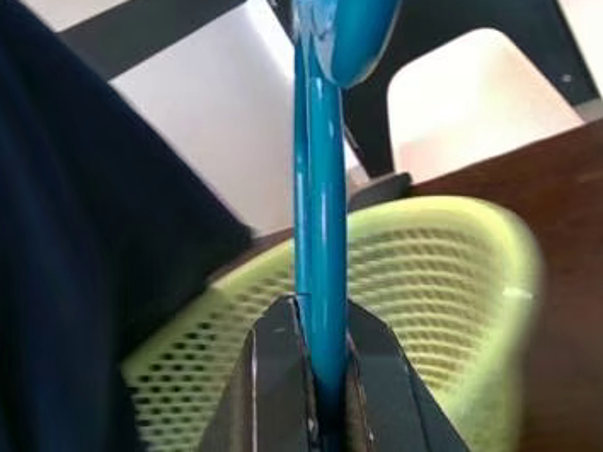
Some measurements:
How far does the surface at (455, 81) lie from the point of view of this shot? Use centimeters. about 111.8 centimeters
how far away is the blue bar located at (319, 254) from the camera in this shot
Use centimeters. about 8.2 centimeters
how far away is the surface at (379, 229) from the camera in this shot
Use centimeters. about 44.6 centimeters
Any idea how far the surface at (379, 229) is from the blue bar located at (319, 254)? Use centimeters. about 36.7 centimeters
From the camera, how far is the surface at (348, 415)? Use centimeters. about 8.0 centimeters
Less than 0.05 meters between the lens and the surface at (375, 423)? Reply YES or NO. NO
